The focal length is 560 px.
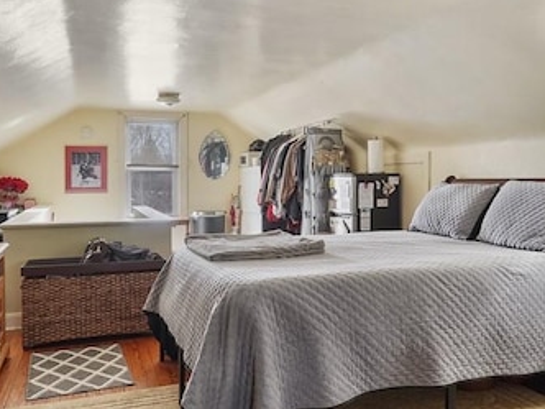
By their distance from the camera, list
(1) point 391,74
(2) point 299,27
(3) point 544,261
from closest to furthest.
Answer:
1. (3) point 544,261
2. (2) point 299,27
3. (1) point 391,74

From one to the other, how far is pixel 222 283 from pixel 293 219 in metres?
3.73

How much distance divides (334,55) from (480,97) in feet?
3.49

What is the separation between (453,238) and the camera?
3.41 m

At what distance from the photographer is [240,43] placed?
375 centimetres

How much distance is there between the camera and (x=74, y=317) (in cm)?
386

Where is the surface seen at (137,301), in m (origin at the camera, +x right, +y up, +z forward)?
(-0.91, -0.66, 3.98)

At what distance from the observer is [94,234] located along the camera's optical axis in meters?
4.28

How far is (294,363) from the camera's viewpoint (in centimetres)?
211

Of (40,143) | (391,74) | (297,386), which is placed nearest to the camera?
(297,386)

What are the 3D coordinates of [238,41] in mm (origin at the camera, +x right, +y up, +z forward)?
(-214, 1084, 3705)

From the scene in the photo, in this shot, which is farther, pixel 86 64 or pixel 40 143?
pixel 40 143

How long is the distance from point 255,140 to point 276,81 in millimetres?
2874

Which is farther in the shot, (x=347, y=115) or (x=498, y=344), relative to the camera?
(x=347, y=115)

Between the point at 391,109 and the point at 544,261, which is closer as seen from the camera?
the point at 544,261

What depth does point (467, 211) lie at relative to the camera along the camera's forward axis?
136 inches

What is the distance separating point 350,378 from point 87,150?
6040 mm

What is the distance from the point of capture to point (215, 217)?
7297mm

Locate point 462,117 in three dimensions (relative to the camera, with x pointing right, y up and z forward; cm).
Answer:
(140, 64, 393)

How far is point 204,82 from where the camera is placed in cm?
531

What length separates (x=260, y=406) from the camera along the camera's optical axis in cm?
198

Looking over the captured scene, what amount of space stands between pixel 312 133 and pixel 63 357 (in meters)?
3.07

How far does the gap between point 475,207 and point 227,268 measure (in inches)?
70.9
